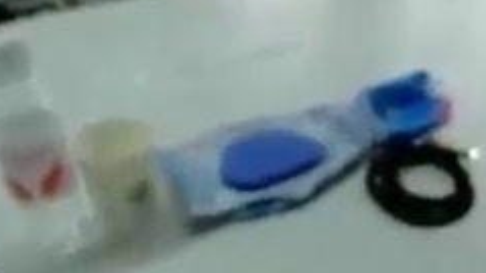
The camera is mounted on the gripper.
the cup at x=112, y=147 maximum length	9.3 centimeters
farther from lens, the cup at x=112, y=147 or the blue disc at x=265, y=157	the blue disc
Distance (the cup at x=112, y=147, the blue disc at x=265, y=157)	15.6 centimeters
